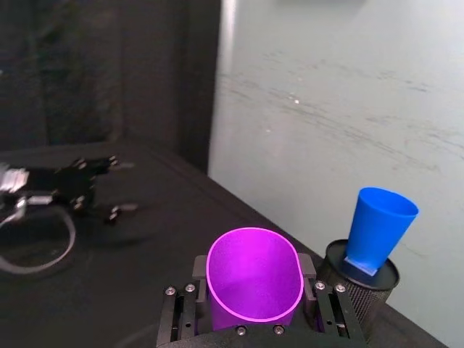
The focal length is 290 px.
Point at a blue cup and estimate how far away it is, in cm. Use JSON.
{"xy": [384, 213], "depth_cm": 29.2}
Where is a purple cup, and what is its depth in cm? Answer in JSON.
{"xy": [254, 270], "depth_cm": 17.4}
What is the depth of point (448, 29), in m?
0.509
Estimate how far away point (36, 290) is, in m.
0.348
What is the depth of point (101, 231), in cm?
46.3
